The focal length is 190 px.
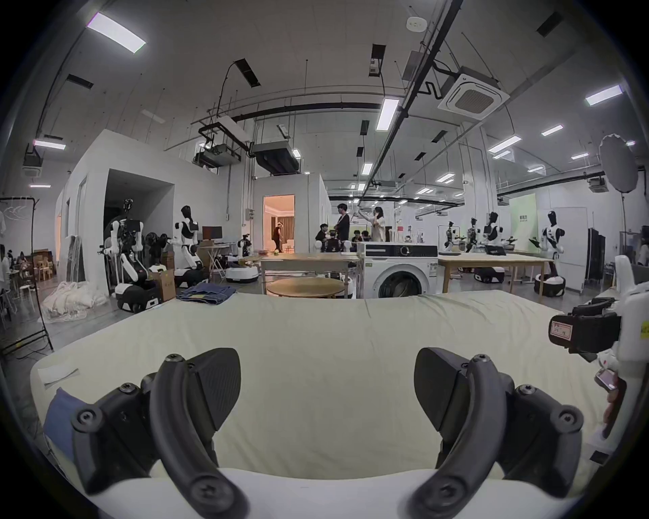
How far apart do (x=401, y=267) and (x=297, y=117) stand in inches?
263.38

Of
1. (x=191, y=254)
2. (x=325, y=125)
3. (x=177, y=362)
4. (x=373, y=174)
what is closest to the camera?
(x=177, y=362)

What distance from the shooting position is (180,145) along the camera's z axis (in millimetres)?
4309

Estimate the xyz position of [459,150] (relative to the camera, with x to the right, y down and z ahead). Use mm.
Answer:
(5097, -4165, 5336)

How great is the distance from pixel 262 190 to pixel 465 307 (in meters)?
6.737

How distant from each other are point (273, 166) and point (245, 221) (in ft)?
6.458

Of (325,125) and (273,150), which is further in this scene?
(325,125)

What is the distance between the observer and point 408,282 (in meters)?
1.371

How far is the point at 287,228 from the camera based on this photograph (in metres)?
6.962

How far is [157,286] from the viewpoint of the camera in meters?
1.981

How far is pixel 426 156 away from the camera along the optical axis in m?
7.934

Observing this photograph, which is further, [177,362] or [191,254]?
[191,254]

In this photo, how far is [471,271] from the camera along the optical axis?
13.541ft

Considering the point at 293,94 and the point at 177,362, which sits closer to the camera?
the point at 177,362

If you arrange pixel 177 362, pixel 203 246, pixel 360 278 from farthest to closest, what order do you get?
1. pixel 203 246
2. pixel 360 278
3. pixel 177 362

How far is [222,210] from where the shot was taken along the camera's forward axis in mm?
5541

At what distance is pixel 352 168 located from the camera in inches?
331.39

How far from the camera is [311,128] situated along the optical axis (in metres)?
6.292

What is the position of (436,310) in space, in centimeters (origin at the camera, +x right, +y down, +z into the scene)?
(48.3, 22.0, 72.9)

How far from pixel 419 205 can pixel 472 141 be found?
142.32 inches

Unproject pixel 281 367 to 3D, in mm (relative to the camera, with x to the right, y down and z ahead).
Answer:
(-104, 255, 406)

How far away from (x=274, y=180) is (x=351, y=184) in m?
3.894

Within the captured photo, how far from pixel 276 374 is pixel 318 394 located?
4.36 inches
